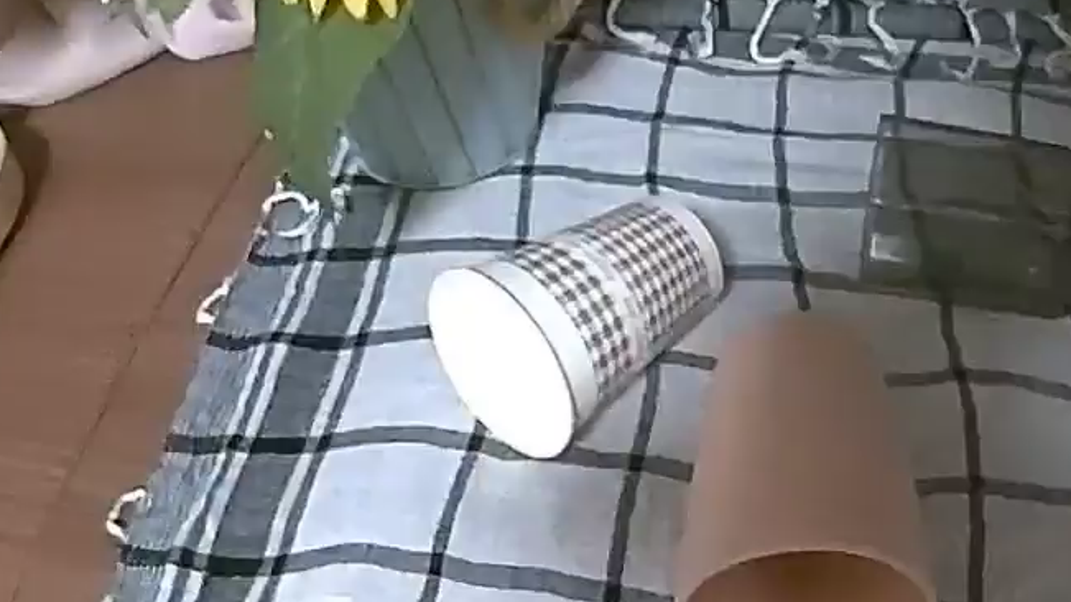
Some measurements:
**Question:** Quick one: in the image, is the houndstooth paper cup down or up from the sunflower vase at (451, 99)?
**Answer:** Down

**Question:** If the gripper fingers can only open to 10 cm, is the houndstooth paper cup too wide to fit between them? (yes/no)
**Answer:** No

